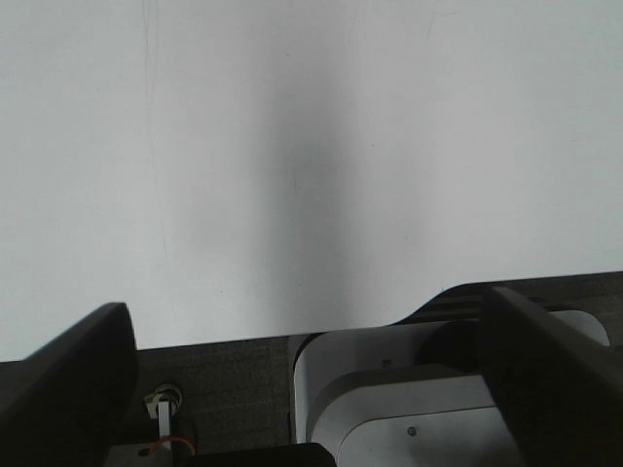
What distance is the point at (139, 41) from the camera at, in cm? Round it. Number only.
29
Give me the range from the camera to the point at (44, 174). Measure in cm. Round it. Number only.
29
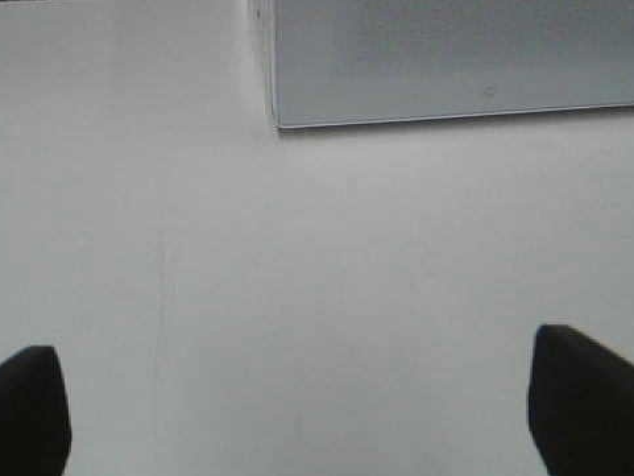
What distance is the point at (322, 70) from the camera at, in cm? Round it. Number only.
50
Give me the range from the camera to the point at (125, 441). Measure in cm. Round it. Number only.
38
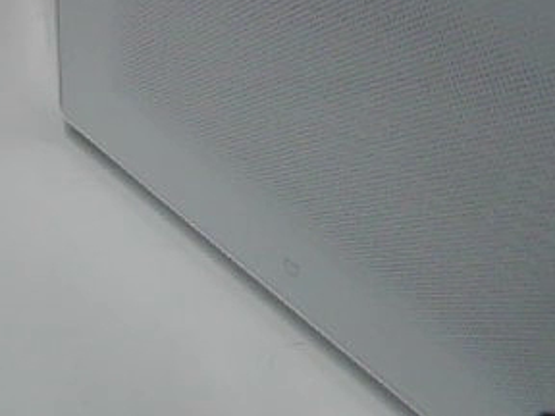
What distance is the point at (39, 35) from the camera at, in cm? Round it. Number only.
61
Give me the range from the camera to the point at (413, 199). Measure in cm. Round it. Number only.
37
